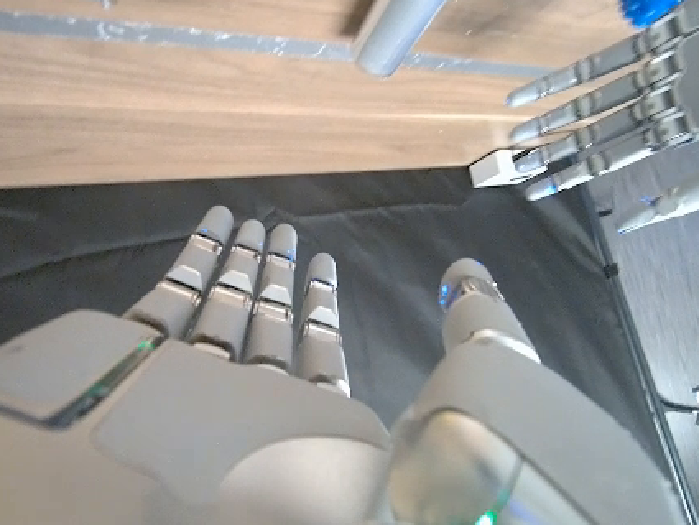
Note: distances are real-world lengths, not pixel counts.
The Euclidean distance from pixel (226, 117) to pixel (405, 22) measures 20 centimetres.
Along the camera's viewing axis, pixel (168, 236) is 50 centimetres out.
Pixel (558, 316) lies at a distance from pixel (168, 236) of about 75 centimetres.
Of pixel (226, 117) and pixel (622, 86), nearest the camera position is pixel (622, 86).
